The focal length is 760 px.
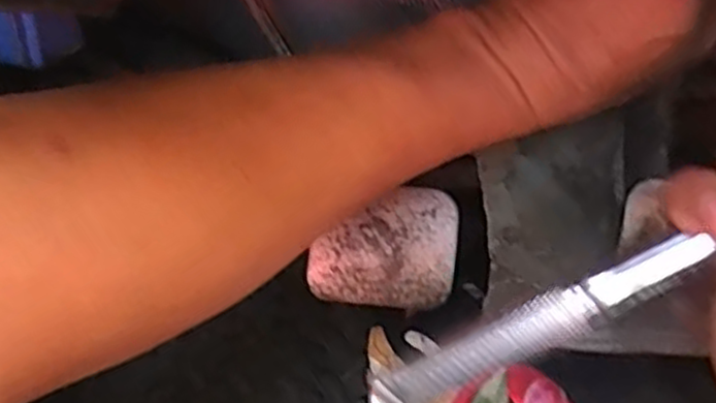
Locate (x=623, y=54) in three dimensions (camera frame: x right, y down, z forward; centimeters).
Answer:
(8.7, -4.8, 27.1)

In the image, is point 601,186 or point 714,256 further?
point 601,186

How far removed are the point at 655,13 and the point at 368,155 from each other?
0.327 ft

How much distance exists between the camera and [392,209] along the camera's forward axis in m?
0.310

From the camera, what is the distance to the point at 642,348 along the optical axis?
355 mm

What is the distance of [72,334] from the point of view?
184mm

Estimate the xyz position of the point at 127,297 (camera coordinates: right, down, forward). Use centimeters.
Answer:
(-6.0, 2.5, 19.1)

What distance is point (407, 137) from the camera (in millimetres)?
266

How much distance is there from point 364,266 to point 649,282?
0.109m

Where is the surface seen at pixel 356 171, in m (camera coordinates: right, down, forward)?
(-0.001, -0.010, 0.252)

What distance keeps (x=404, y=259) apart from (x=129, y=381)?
164 mm

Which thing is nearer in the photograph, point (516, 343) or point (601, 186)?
point (516, 343)

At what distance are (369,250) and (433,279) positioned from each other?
2.8cm

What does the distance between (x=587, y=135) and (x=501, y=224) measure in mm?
60

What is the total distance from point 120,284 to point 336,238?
12.8 cm

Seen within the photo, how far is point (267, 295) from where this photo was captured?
1.380 ft

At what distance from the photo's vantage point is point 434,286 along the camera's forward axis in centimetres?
31.1

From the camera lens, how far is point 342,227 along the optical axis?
30.5cm

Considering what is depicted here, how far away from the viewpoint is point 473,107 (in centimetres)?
28.0

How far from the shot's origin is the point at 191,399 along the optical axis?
1.259ft
